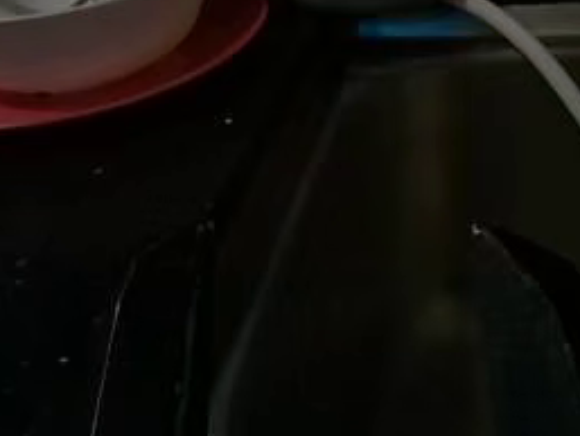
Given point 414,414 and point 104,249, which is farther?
point 414,414

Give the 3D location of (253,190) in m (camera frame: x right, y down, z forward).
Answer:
(-0.015, -0.012, 0.362)

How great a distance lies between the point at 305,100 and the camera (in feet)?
1.432

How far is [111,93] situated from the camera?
1.336 feet

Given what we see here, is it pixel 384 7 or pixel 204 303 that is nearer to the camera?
pixel 204 303

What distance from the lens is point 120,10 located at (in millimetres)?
376

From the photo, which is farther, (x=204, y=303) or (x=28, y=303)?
(x=28, y=303)

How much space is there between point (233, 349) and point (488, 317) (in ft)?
0.691

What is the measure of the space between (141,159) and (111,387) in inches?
11.69

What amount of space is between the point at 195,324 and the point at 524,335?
0.034 m

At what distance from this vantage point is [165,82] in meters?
0.409

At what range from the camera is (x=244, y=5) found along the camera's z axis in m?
0.454

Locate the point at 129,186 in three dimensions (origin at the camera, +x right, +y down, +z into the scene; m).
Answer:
(-0.062, -0.013, 0.349)

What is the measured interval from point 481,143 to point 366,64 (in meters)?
0.078

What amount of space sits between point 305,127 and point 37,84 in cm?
12.4

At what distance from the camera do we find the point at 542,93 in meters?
0.501

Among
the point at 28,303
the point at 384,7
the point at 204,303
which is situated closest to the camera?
the point at 204,303

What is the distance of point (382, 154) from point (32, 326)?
0.249 meters

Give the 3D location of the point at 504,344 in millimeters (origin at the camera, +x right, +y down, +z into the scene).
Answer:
(23, 13, 100)

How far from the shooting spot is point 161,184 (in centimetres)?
34.8

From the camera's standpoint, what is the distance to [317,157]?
1.389ft

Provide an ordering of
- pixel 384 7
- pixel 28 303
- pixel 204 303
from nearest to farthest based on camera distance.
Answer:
pixel 204 303 → pixel 28 303 → pixel 384 7

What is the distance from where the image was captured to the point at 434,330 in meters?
0.553
